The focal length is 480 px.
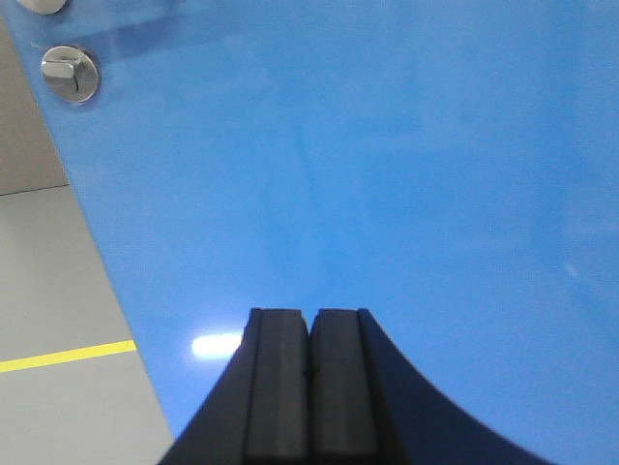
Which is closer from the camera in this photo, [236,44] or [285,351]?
[285,351]

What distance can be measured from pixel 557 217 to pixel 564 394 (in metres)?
0.209

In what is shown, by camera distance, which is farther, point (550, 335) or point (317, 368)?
point (550, 335)

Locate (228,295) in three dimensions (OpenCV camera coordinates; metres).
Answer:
(-0.095, 0.091, 0.564)

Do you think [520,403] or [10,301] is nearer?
[520,403]

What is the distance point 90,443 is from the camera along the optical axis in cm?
126.5

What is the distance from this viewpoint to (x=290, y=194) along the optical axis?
0.501 metres

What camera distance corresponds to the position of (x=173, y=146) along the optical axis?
1.553 feet

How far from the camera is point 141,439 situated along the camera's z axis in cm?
125.1

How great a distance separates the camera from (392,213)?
51.4 cm

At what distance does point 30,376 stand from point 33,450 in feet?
1.092

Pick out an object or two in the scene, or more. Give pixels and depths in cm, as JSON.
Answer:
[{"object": "door panel", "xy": [368, 156], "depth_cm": 48.3}, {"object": "lock", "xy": [71, 74], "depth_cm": 42.6}]

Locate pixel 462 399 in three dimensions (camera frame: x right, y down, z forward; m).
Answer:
(0.199, 0.236, 0.628)

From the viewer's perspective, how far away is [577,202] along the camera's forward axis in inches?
20.02

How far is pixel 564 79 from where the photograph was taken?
448 millimetres

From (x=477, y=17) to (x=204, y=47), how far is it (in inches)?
9.14

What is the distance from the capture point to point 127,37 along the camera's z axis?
0.421 metres

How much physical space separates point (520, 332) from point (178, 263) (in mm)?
422
